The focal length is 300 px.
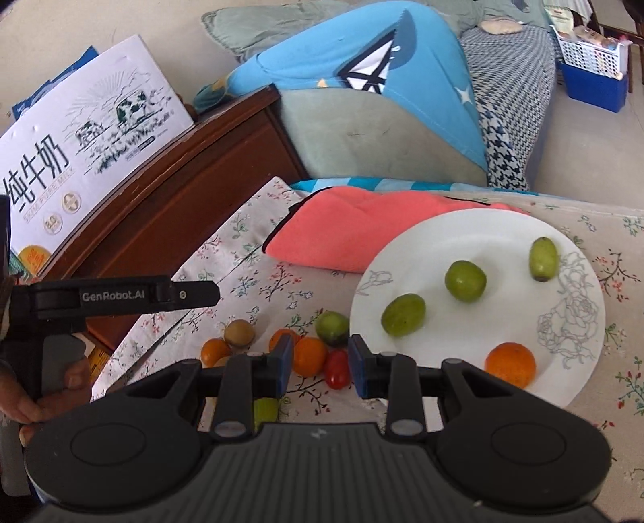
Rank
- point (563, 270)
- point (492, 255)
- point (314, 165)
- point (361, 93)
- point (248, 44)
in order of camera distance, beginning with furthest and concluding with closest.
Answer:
point (248, 44) > point (314, 165) > point (361, 93) > point (492, 255) > point (563, 270)

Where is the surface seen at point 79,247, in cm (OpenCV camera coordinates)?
(-30.1, -2.9, 29.1)

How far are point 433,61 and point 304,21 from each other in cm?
67.4

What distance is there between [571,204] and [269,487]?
354 mm

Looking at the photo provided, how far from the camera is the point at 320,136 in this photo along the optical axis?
44.9 centimetres

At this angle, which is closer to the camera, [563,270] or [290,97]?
[563,270]

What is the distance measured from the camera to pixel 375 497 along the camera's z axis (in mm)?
38

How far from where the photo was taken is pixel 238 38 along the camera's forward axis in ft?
1.851

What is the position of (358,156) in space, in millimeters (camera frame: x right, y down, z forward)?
(63, -174, 430)

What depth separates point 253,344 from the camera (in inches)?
11.35

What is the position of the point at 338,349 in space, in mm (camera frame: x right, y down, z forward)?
(16, 62, 231)

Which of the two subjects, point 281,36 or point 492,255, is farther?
point 281,36

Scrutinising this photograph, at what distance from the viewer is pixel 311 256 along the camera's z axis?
1.065 ft

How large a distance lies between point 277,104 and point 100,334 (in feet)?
1.526

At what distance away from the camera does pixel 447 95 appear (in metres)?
0.267

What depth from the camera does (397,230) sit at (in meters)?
0.287

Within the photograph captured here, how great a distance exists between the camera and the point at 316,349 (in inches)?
8.79

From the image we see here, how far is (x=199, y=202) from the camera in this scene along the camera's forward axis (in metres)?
0.411

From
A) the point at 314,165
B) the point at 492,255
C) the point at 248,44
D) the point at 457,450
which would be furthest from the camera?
the point at 248,44

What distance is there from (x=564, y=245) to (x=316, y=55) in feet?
1.192

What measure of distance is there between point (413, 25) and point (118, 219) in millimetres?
417

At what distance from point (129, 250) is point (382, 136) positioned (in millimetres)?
379
